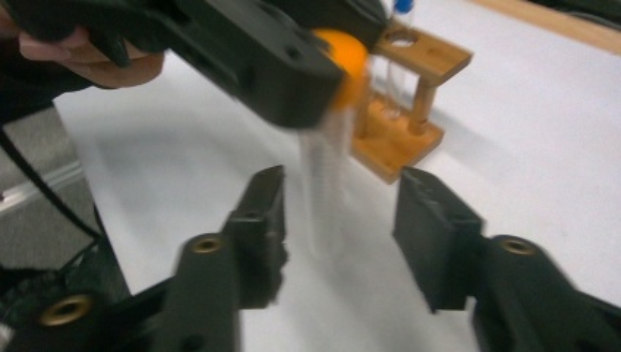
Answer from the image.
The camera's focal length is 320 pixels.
depth at pixel <135, 204>: 255 mm
real distance pixel <381, 104> to pixel <150, 150>: 215 mm
pixel <445, 319> distance from lens: 189 mm
pixel <388, 77> distance from lens: 249 mm
